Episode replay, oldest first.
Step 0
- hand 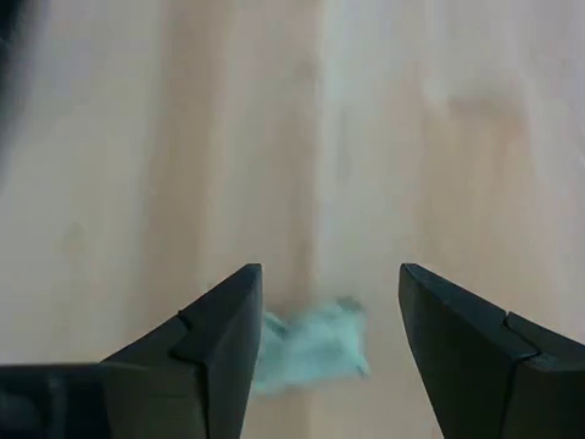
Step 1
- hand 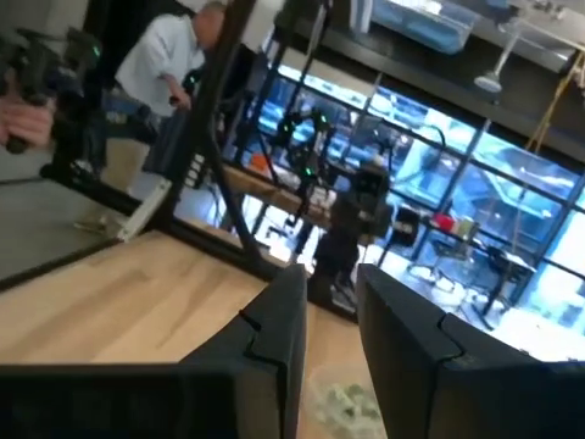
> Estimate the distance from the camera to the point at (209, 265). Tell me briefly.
The point at (209, 265) appears at a camera distance of 780mm.
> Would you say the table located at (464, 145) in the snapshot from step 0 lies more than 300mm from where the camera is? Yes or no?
no
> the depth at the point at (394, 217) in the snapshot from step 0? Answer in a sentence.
Looking through the camera, the point at (394, 217) in the snapshot from step 0 is about 161mm away.
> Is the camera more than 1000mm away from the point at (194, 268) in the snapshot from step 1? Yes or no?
no
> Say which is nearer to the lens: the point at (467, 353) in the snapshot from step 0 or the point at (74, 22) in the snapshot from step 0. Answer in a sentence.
Comparing how far the point at (467, 353) in the snapshot from step 0 and the point at (74, 22) in the snapshot from step 0 are from the camera, the nearer is the point at (467, 353) in the snapshot from step 0.
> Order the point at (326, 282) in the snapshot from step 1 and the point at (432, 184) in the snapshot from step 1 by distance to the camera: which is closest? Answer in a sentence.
Comparing the point at (326, 282) in the snapshot from step 1 and the point at (432, 184) in the snapshot from step 1, the smaller distance from the camera belongs to the point at (326, 282) in the snapshot from step 1.
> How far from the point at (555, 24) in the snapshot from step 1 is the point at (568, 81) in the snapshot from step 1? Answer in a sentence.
The point at (568, 81) in the snapshot from step 1 and the point at (555, 24) in the snapshot from step 1 sit about 873mm from each other.
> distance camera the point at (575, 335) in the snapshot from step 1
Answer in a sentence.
The z-distance from the camera to the point at (575, 335) in the snapshot from step 1 is 4327mm.
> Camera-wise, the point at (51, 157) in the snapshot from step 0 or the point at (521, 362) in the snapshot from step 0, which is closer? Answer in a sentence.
Of the point at (51, 157) in the snapshot from step 0 and the point at (521, 362) in the snapshot from step 0, the shallower in depth is the point at (521, 362) in the snapshot from step 0.
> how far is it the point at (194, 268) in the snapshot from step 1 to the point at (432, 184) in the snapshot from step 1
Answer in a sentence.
As the crow flies, the point at (194, 268) in the snapshot from step 1 to the point at (432, 184) in the snapshot from step 1 is 3918mm.
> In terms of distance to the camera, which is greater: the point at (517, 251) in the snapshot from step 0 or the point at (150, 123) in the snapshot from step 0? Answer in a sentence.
Comparing how far the point at (517, 251) in the snapshot from step 0 and the point at (150, 123) in the snapshot from step 0 are from the camera, the farther is the point at (150, 123) in the snapshot from step 0.
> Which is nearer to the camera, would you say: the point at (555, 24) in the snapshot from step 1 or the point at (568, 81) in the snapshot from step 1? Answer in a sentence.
Looking at the point at (555, 24) in the snapshot from step 1 and the point at (568, 81) in the snapshot from step 1, the camera sits closer to the point at (555, 24) in the snapshot from step 1.
